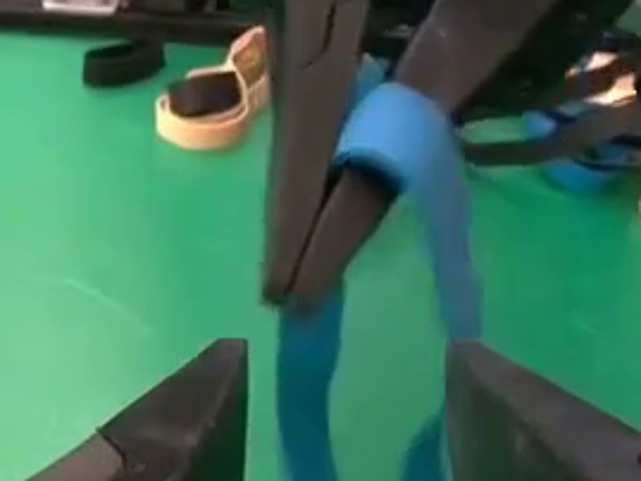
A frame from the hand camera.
<question>In this picture, how far from the camera is the surface at 67,351? Roughly is fine. Use a full sentence.</question>
<answer>By my estimate, the surface at 67,351 is 29 centimetres from the camera.</answer>
<question>Which is the closer of the two, the surface at 563,479 or the surface at 110,215? Use a full sentence.</question>
<answer>Of the surface at 110,215 and the surface at 563,479, the one nearer the lens is the surface at 563,479.</answer>
<question>I'm trying to tell which is farther from the camera, the surface at 518,382 or the surface at 55,382. Use a full sentence.</question>
<answer>Between the surface at 518,382 and the surface at 55,382, the more distant from the lens is the surface at 55,382.</answer>
<question>If I'm looking through this camera, how far away is the surface at 437,113? Roughly is fine. Use a full sentence.</question>
<answer>The distance between the lens and the surface at 437,113 is 14 centimetres.</answer>
<question>What depth does the camera see the surface at 356,158 at? Roughly is fine. Tell me briefly.</question>
<answer>The surface at 356,158 sits 13 centimetres from the camera.</answer>
<question>Taking depth into account, what's the distance between the surface at 437,113 and the surface at 563,479? Roughly is fine. Use a full sentence.</question>
<answer>Going straight from the surface at 437,113 to the surface at 563,479 covers 8 centimetres.</answer>
